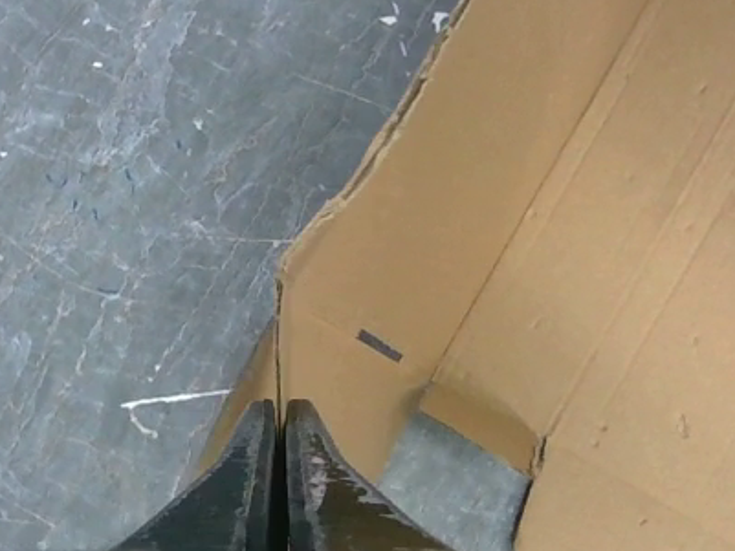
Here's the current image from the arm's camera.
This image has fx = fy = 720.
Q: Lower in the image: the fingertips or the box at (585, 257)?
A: The fingertips
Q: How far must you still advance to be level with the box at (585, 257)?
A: 15.5cm
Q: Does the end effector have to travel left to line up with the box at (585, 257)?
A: No
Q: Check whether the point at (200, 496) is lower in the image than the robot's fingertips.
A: Yes
